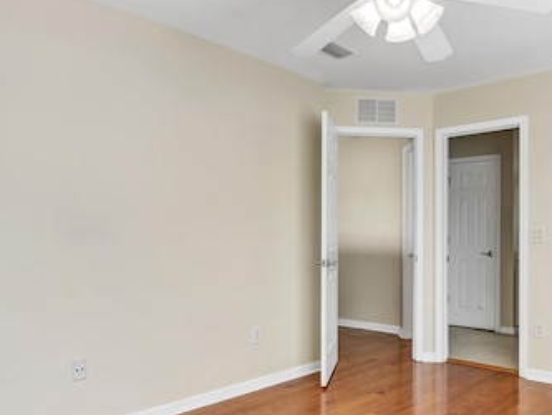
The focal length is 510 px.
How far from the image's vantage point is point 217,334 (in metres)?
3.58

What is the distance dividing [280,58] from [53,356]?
2.46 m

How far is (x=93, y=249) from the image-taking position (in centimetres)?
305

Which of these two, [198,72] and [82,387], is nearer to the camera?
[82,387]

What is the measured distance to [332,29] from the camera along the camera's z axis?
92.6 inches

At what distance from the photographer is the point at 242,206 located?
3796 mm

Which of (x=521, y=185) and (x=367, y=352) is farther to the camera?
(x=367, y=352)

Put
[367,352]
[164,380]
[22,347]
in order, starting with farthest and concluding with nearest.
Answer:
[367,352]
[164,380]
[22,347]

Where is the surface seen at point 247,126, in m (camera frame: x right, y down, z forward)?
(-0.18, -0.58, 3.86)

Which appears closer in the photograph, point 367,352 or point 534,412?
point 534,412

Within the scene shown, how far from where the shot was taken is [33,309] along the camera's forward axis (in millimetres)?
2810

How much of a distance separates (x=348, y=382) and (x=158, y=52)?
104 inches

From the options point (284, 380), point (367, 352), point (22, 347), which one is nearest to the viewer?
point (22, 347)

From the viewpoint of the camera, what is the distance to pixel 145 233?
128 inches

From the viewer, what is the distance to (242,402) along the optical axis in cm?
348

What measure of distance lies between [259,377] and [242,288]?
693 millimetres

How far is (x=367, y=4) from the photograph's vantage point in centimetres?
216

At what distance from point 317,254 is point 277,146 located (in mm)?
991

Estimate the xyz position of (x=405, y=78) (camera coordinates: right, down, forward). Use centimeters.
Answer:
(107, -105, 412)

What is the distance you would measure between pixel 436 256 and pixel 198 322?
84.9 inches

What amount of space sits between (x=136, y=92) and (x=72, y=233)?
0.92 meters

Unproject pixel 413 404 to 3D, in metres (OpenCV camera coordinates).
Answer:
(0.92, 1.32, 3.22)

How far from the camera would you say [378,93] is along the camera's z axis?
14.9 ft
